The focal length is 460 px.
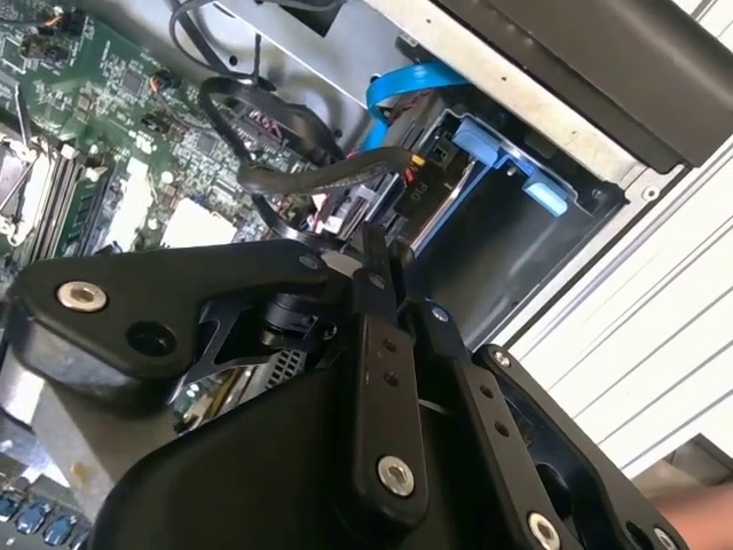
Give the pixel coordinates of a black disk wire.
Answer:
[308,178]

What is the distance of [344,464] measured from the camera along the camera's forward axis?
2.63 inches

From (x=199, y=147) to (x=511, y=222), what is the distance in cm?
21.1

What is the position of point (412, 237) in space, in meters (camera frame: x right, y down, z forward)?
(0.019, -0.014, 0.183)

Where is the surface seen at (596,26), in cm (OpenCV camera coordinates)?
(6.6, -7.1, 12.8)

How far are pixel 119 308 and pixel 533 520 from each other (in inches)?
2.81

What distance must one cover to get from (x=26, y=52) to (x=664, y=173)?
366 millimetres

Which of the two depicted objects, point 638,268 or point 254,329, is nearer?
point 254,329

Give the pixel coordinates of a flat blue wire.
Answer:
(418, 77)

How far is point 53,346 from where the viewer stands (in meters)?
0.06

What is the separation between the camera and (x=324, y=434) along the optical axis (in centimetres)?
7.6

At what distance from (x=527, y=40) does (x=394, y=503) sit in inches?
5.08

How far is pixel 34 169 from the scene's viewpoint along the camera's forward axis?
12.89 inches

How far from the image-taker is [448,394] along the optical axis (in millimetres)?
97

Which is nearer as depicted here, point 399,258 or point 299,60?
point 399,258

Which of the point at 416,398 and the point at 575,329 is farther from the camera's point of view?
the point at 575,329

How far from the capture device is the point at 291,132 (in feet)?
0.97

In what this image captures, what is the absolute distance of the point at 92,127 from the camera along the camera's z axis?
0.31 m

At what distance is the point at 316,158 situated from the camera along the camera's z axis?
30.9 cm
